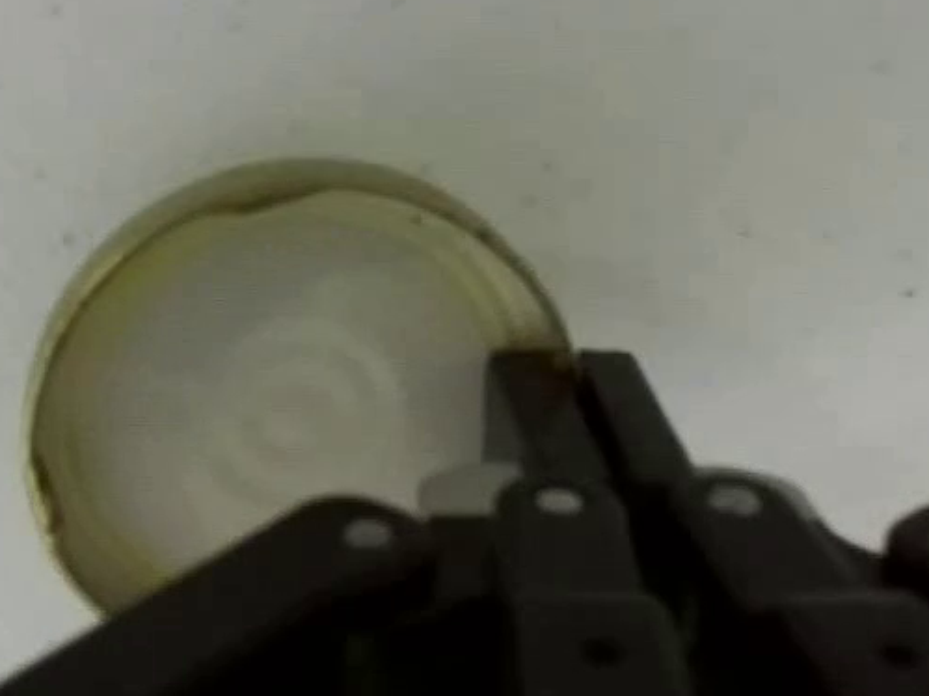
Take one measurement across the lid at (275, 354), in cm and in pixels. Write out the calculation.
True size: about 6.3 cm
Endpoints: (26, 440), (530, 268)
Apparent size = sqrt((530 - 26)^2 + (440 - 268)^2) = 533 px
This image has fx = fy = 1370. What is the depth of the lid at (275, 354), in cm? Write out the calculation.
Distance = focal length * true size / apparent size = 1370 * 6.3 / 533 = 16.2 cm
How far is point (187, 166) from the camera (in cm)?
17.2
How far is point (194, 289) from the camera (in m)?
0.157
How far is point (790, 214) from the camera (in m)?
0.186
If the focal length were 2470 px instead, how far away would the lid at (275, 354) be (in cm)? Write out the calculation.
Distance = focal length * true size / apparent size = 2470 * 6.3 / 533 = 29.2 cm
